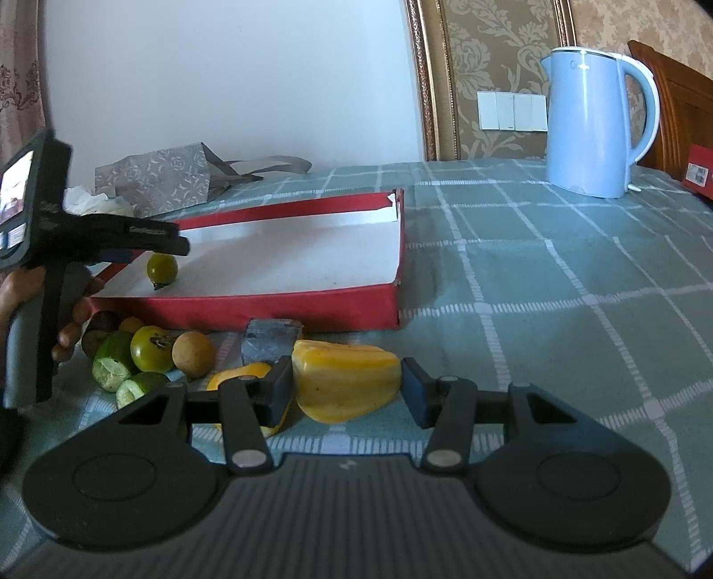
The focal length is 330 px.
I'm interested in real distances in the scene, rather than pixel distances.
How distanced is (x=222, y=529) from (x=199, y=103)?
0.972 metres

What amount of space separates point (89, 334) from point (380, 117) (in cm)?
76.1

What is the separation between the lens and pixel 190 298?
8.83 inches

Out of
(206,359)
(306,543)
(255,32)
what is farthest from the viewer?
(255,32)

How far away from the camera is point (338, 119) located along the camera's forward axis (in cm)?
76.1

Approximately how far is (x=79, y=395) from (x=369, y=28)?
0.873 metres

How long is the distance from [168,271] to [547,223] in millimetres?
419

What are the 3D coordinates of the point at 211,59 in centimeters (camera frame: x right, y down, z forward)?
(-36.2, -59.7, 69.0)

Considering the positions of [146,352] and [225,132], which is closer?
[146,352]

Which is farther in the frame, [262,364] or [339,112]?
[339,112]

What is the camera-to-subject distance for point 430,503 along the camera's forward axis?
0.044m

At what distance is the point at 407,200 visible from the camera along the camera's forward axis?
434 millimetres

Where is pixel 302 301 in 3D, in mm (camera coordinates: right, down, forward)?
(-28, 12, 208)

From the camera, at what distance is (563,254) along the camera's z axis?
26.8 centimetres

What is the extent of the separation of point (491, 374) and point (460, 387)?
0.328ft

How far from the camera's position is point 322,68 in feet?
2.285

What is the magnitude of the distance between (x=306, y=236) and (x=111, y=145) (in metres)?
0.942

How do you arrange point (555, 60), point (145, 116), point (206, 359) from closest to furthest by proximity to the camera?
1. point (206, 359)
2. point (555, 60)
3. point (145, 116)

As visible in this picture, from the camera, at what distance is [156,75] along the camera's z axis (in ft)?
2.323

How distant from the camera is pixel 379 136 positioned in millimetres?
772

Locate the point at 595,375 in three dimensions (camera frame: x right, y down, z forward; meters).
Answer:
(0.147, 0.055, 0.150)

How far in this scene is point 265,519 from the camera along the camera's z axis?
40 millimetres
